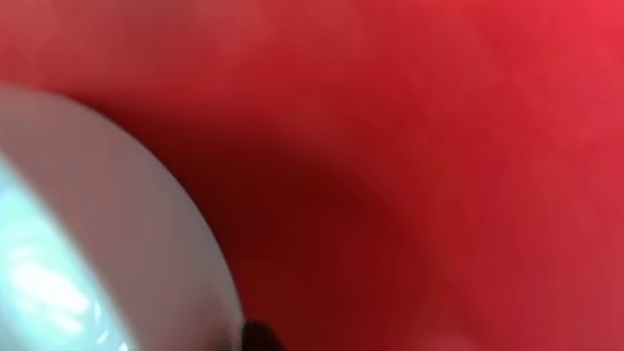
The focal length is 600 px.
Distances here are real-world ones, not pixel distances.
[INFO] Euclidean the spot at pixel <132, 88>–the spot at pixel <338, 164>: 4.3 cm
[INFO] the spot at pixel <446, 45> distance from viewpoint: 9.4 cm
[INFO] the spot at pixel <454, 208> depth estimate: 10.2 cm
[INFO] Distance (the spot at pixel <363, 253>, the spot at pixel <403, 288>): 0.9 cm
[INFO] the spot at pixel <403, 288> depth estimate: 10.8 cm
